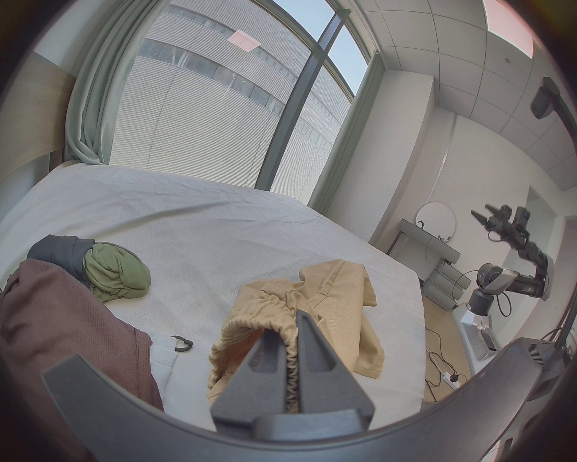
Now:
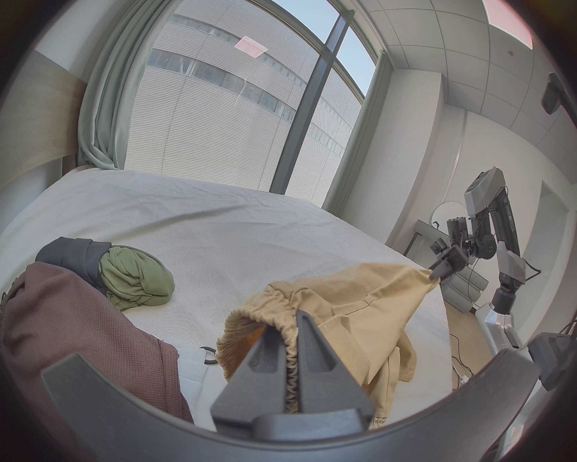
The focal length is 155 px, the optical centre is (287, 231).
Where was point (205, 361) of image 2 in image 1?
[175, 348]
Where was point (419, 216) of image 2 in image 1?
[404, 215]
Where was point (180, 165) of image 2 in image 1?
[164, 160]
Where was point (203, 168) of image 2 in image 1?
[187, 163]
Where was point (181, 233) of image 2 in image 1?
[160, 230]
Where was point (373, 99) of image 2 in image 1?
[363, 98]
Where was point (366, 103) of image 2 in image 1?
[356, 102]
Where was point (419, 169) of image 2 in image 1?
[405, 169]
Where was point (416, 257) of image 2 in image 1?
[399, 256]
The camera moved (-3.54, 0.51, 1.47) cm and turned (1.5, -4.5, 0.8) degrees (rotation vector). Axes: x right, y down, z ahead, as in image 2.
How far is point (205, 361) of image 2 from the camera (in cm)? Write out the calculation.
In image 1: (175, 348)
Lens distortion: too large to triangulate
Depth ~ 13.8 cm
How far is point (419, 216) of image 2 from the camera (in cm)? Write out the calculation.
In image 1: (404, 215)
Lens distortion: too large to triangulate
Depth ~ 195.9 cm
